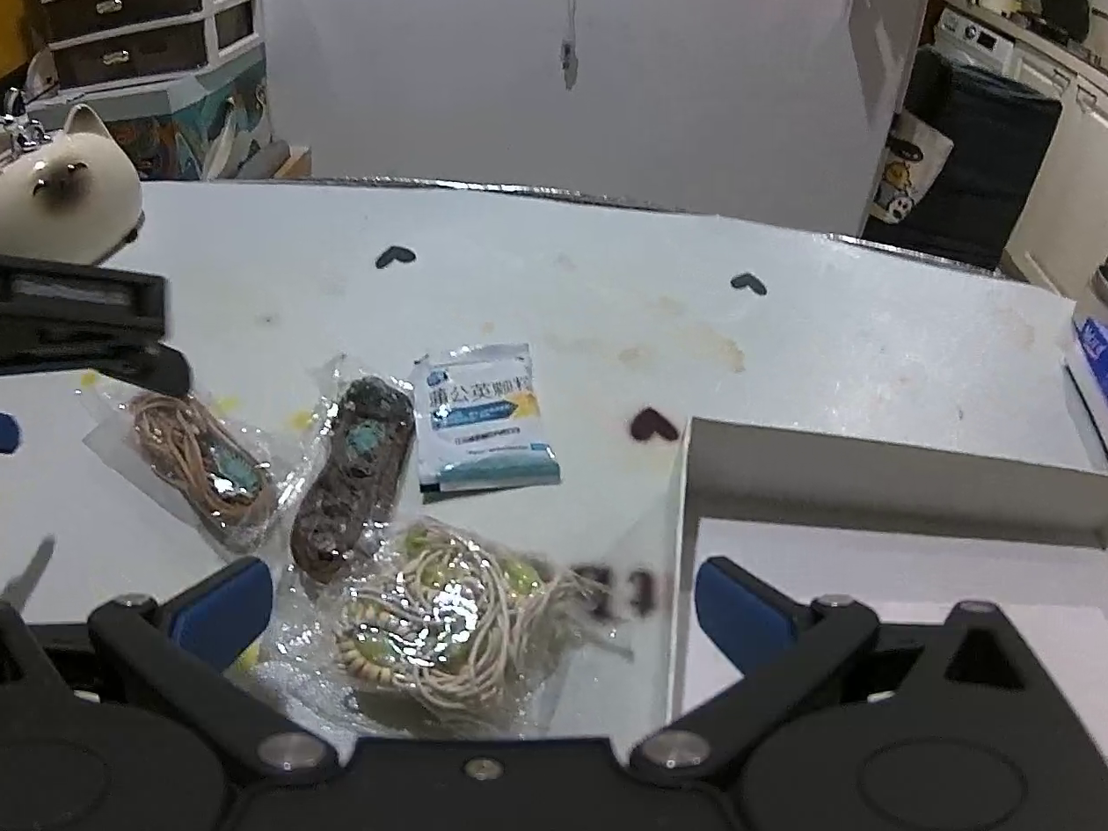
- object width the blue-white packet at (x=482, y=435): 6.5 centimetres
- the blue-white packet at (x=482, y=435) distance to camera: 33.5 centimetres
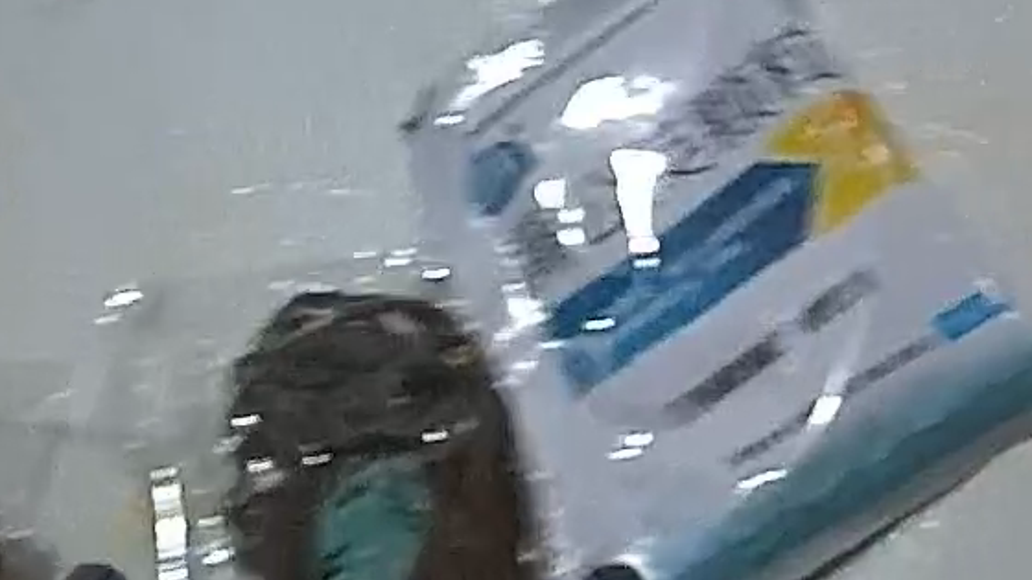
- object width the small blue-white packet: 6.5 centimetres
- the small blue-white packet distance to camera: 17.9 centimetres
